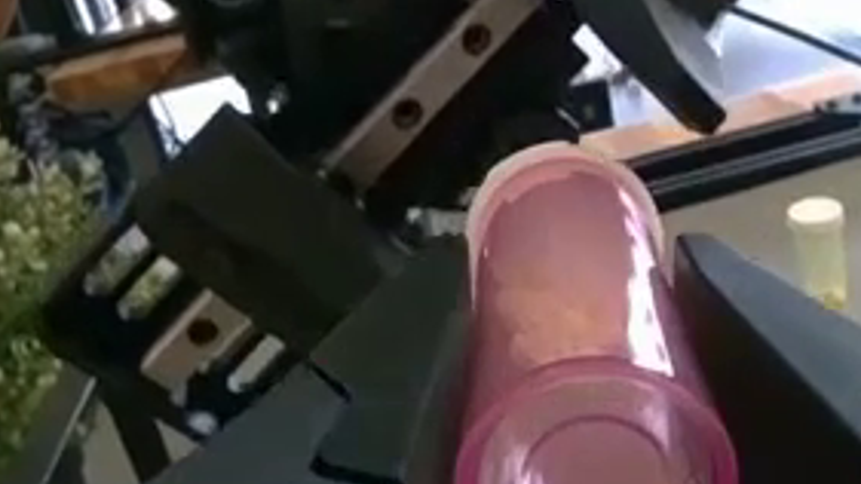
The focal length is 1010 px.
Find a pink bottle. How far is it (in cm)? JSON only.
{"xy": [599, 461], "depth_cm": 7.7}
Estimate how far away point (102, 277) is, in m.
0.204
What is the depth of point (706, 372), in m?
0.092
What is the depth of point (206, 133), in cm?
17.8
